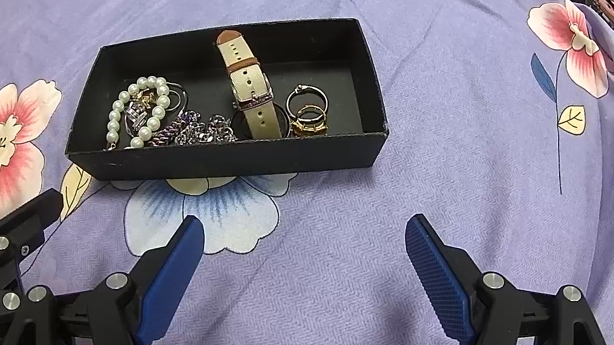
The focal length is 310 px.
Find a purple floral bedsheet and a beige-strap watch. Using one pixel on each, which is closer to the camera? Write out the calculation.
Purple floral bedsheet: pixel (535, 144), depth ≈ 19.0 cm
Beige-strap watch: pixel (252, 90), depth ≈ 15.5 cm
Compare the depths: 15.5 < 19.0
Closer to the camera: beige-strap watch
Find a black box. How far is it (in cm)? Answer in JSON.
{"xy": [327, 54], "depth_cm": 22.6}
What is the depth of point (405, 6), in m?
0.27
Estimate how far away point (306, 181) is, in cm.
18.7
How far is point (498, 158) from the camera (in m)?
0.19
